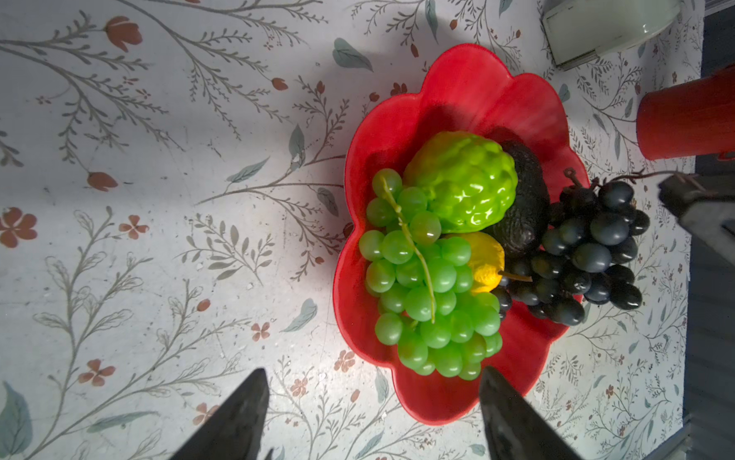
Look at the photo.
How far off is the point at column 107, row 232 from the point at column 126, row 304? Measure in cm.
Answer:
3.8cm.
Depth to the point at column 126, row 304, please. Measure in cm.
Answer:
15.9cm.
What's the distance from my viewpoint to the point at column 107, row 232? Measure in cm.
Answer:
15.3cm.
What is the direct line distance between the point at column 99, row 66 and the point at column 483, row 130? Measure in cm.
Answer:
25.8cm.
